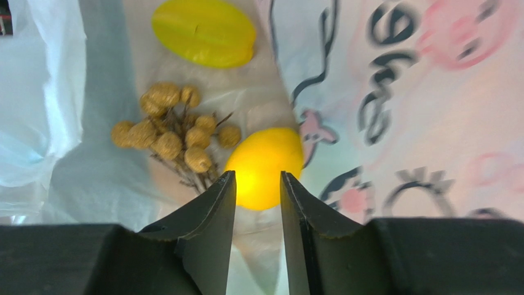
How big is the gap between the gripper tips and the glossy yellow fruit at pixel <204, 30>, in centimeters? Estimated at 15.6 cm.
